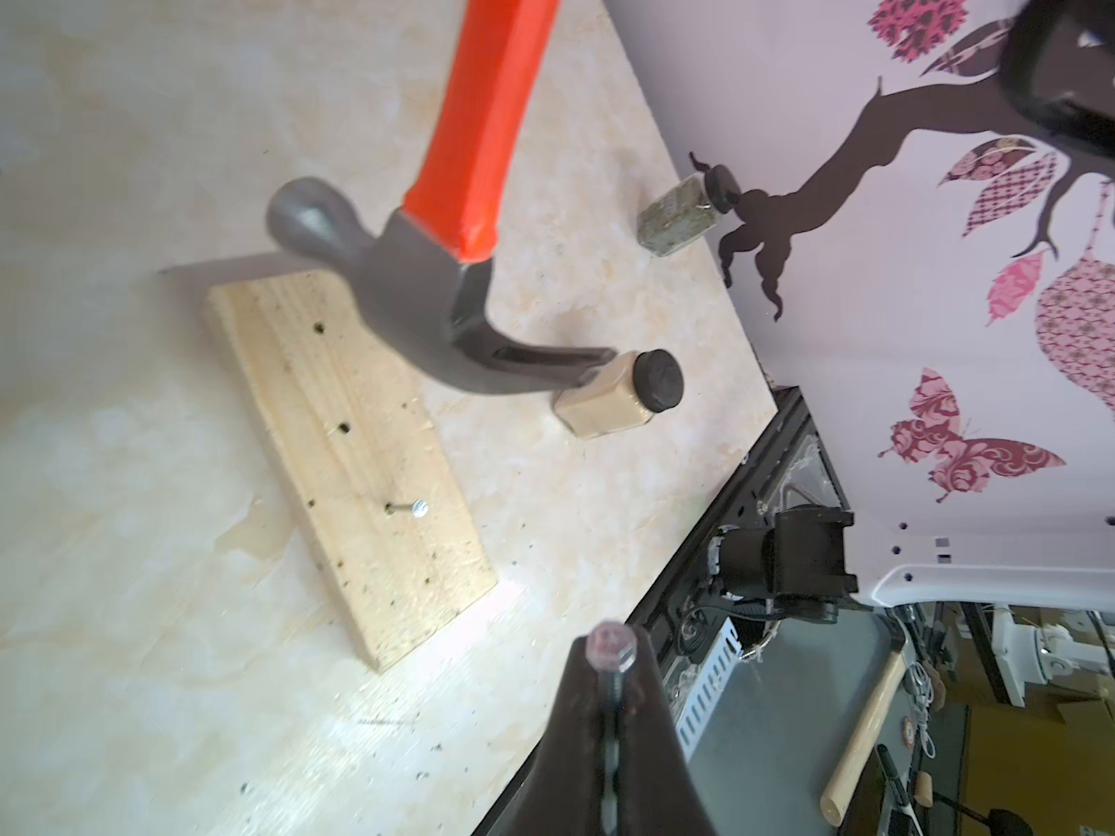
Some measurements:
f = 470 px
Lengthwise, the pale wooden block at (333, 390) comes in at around 19.9 cm.
